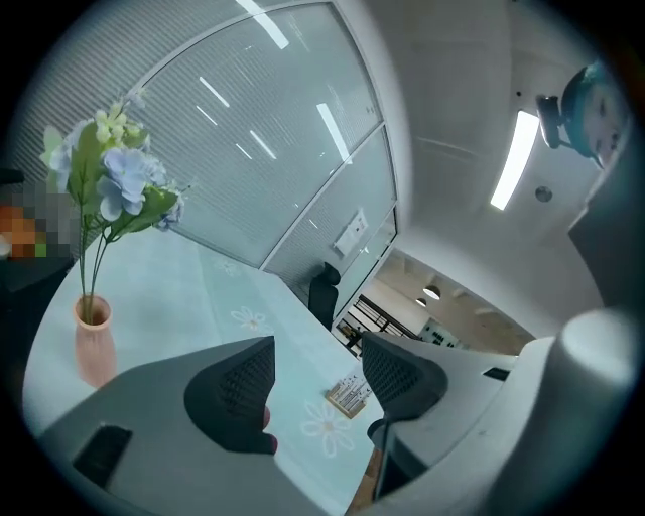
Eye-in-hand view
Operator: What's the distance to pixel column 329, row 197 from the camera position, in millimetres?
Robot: 1114
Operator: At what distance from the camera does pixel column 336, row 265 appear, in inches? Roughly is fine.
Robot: 66
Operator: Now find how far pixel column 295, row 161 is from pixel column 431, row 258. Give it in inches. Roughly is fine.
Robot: 110
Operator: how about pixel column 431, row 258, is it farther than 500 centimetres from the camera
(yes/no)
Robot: no
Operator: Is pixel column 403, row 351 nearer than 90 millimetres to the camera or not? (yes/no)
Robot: yes
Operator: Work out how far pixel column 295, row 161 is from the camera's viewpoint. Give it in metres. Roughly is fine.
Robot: 0.80
